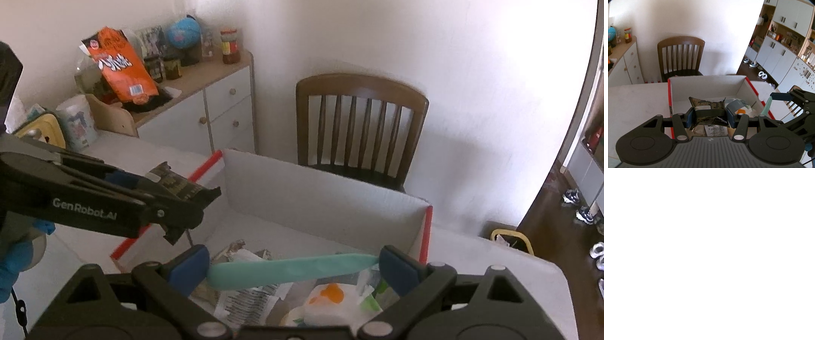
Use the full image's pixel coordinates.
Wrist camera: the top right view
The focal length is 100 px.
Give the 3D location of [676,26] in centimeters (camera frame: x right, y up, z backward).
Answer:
(-30.8, 54.2, -72.7)

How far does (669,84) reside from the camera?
244mm

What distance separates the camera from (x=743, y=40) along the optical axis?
1035mm

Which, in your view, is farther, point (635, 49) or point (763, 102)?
point (635, 49)

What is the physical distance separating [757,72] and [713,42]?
1774 mm

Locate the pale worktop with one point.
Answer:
(636, 101)

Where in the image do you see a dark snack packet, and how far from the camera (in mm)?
[708, 110], 127 mm

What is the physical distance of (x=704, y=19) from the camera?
29.64 inches

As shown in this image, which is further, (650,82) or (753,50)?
(753,50)

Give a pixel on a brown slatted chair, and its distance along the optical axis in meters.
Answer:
(681, 57), 0.916 meters

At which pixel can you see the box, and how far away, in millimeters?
(670, 98), 215 millimeters

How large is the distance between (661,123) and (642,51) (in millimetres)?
1012

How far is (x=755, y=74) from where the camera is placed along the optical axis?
2.213m

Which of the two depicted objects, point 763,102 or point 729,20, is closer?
point 763,102

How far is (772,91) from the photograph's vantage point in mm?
519

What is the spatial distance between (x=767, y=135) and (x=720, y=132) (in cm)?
21.7

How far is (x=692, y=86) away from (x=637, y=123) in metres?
0.227

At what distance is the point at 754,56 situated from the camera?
2419mm

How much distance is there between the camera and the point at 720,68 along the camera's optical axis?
1262mm

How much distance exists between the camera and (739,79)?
13.78 inches

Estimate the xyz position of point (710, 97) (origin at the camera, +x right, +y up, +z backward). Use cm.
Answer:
(-0.1, -4.2, -37.0)
